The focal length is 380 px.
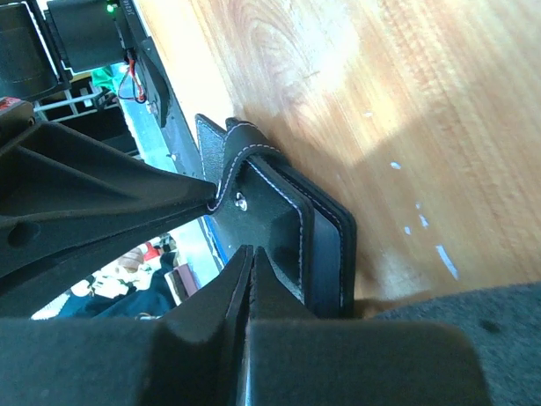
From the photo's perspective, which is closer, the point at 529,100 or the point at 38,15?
the point at 529,100

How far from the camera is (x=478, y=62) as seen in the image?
2.62 inches

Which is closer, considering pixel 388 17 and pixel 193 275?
pixel 388 17

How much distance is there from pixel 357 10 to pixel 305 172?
65 mm

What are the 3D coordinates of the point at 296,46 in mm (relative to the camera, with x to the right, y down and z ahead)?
(8, -49, 118)

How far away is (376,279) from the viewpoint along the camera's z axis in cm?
12.5

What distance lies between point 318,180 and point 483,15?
0.261 ft

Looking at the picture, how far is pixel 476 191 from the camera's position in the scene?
3.03 inches

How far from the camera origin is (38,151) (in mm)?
157

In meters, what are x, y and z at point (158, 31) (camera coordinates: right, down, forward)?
(-0.084, -0.129, 0.283)

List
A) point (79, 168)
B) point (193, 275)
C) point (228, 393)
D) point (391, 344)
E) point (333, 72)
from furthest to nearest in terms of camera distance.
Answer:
point (193, 275) > point (79, 168) > point (333, 72) > point (228, 393) > point (391, 344)

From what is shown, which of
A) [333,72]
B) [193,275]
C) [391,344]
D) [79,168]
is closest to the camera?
[391,344]

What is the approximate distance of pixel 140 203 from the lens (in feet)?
0.498

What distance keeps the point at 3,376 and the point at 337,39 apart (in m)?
0.098

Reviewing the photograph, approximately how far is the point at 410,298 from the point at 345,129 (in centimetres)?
5.3

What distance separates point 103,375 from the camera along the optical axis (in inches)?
1.20

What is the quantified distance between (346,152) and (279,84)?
0.136ft

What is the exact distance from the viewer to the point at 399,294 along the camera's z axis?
0.116 meters

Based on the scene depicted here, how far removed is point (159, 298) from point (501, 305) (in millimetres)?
1115

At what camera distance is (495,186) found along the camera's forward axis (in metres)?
0.072

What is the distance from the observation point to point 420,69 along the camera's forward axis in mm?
79

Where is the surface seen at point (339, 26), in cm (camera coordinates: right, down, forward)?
(1.8, -4.5, 9.7)

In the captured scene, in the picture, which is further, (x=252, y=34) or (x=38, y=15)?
(x=38, y=15)
